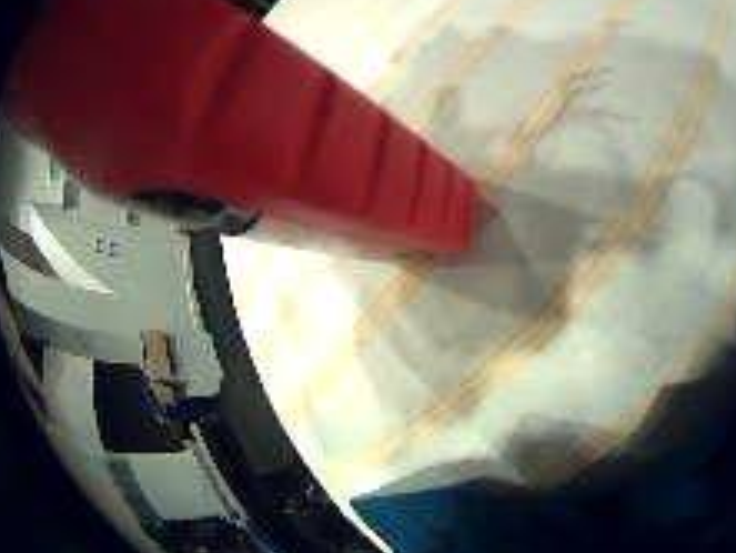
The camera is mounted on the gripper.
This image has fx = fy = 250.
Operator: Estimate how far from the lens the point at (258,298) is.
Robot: 26.9 centimeters.
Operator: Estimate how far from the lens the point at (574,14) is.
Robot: 6.0 centimeters.
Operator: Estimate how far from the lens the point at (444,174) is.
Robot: 7.7 centimeters.
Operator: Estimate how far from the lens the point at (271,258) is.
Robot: 25.2 centimeters.
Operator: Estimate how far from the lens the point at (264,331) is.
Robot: 25.7 centimeters.
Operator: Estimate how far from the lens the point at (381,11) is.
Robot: 17.9 centimeters.
